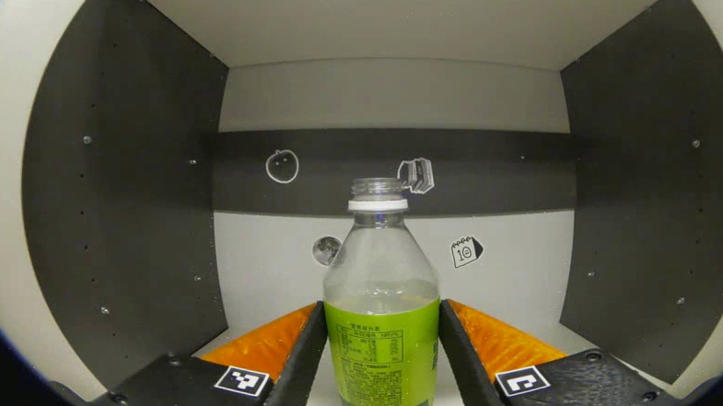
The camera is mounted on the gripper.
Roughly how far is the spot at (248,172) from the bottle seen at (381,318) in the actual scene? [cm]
27.7 cm
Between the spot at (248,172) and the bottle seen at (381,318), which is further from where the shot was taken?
the spot at (248,172)
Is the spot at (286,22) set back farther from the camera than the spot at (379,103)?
nope
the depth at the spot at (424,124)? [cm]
32.6 cm
